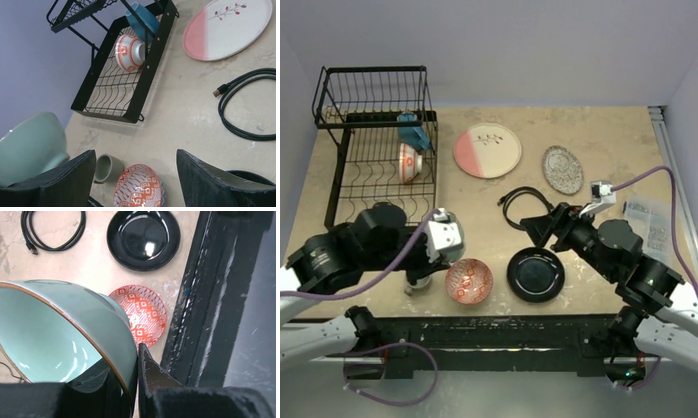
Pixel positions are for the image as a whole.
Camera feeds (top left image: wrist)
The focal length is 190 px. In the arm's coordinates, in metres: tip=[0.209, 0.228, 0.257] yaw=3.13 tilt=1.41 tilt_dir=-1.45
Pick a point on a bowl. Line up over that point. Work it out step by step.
Bowl: at (24, 147)
Where the gripper would land: (232, 195)
Error right in the picture ≈ -0.151 m
Error up in the picture ≈ 0.037 m
Picture right, in the arm's axes = (cos(yaw), sin(yaw)) = (cos(3.13), sin(3.13)) = (-1.000, 0.012)
Picture up, in the arm's axes = (-sin(yaw), cos(yaw)) = (-0.012, -1.000)
Move = error right * picture right + error up * picture up = -0.151 * (-1.000, 0.012) + 0.037 * (-0.012, -1.000) = (0.151, -0.039) m
Goal = tip + move = (0.209, 0.228) + (0.151, -0.039) = (0.360, 0.189) m
Length of the move = sqrt(0.151^2 + (-0.039)^2) = 0.156 m
Lined up already (within 0.02 m)? 0.156 >= 0.02, so no
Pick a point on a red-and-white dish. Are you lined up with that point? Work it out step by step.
Red-and-white dish: at (130, 51)
Where the gripper would land: (232, 195)
Error right in the picture ≈ -0.136 m
Error up in the picture ≈ 0.375 m
Picture right, in the arm's axes = (cos(yaw), sin(yaw)) = (cos(3.13), sin(3.13)) = (-1.000, 0.012)
Picture up, in the arm's axes = (-sin(yaw), cos(yaw)) = (-0.012, -1.000)
Move = error right * picture right + error up * picture up = -0.136 * (-1.000, 0.012) + 0.375 * (-0.012, -1.000) = (0.132, -0.377) m
Goal = tip + move = (0.209, 0.228) + (0.132, -0.377) = (0.341, -0.149) m
Length of the move = sqrt(0.132^2 + (-0.377)^2) = 0.399 m
Lined up (within 0.02 m)? 0.399 >= 0.02, so no
